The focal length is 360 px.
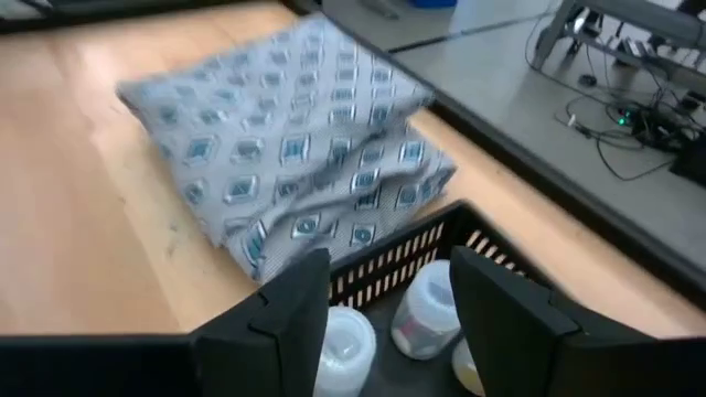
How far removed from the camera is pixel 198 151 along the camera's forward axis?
226mm

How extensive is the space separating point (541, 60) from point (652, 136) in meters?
0.88

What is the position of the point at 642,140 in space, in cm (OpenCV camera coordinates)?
(165.1, -34.8, 201.4)

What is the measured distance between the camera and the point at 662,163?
1.90 meters

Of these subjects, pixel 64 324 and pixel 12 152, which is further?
pixel 12 152

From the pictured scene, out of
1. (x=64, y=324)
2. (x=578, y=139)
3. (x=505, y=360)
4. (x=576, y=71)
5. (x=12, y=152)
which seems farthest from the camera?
(x=576, y=71)

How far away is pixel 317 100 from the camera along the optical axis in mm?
261

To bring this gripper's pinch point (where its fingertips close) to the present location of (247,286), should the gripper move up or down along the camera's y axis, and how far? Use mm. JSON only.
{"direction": "down", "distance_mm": 37}

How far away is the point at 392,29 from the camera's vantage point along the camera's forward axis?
2678 millimetres

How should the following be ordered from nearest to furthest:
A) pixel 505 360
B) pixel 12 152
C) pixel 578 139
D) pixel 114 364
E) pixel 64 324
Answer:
pixel 114 364 → pixel 505 360 → pixel 64 324 → pixel 12 152 → pixel 578 139

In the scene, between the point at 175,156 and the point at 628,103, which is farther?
the point at 628,103

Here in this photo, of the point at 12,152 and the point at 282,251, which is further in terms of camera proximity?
the point at 12,152

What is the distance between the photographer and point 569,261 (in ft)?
0.90

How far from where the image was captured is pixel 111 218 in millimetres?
252

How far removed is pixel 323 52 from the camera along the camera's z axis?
0.31 meters

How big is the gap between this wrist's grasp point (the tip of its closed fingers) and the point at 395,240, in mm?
94

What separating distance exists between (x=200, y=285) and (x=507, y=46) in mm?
3033

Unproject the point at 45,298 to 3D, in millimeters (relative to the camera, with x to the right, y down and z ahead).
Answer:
(-184, 58, 210)

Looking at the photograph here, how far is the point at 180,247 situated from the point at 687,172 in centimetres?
246.1

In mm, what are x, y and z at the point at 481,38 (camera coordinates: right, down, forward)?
(990, -1271, 2750)

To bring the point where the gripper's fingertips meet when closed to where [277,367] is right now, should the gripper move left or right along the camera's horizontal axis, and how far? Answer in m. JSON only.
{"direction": "left", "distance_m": 0.023}

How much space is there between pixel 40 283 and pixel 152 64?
0.27m

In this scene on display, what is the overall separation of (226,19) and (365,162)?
373 mm

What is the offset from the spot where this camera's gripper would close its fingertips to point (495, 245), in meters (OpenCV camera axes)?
(0.074, 0.008, 0.102)

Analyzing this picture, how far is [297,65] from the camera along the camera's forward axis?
297 mm

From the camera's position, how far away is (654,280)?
0.889 ft

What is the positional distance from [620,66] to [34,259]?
328.1 centimetres
